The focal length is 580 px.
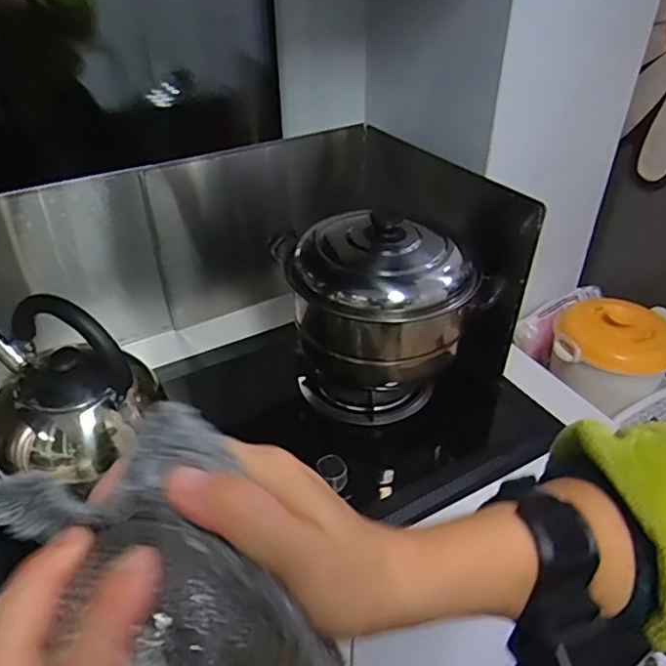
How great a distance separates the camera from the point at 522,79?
119.3cm

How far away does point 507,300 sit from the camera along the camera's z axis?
83.8cm

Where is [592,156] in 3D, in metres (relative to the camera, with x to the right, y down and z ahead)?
(0.477, -0.324, 1.061)

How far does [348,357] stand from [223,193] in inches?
22.51

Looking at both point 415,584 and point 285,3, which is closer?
point 415,584

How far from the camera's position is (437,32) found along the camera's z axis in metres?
0.863

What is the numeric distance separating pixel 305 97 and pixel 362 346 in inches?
19.27

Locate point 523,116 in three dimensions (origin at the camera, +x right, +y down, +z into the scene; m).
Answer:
(0.390, -0.441, 1.183)

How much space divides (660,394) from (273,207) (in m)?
0.803

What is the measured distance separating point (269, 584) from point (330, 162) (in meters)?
1.023

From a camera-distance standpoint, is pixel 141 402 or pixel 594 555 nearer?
pixel 594 555

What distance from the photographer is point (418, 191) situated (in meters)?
1.066

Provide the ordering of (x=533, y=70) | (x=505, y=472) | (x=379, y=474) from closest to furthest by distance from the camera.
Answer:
1. (x=505, y=472)
2. (x=379, y=474)
3. (x=533, y=70)

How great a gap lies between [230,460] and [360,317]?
50.1 cm

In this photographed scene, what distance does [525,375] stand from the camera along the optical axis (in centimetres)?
91.6

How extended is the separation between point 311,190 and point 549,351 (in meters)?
0.553

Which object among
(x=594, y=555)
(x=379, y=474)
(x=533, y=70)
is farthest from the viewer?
(x=533, y=70)

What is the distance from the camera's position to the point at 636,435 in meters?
0.287

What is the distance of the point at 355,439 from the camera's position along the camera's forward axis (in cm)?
91.5

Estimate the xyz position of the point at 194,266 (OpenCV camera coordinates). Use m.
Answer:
(-0.280, -0.135, 1.185)

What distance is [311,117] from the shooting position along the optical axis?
40.36 inches

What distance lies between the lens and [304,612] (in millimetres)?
200

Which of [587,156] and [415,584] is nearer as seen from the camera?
[415,584]
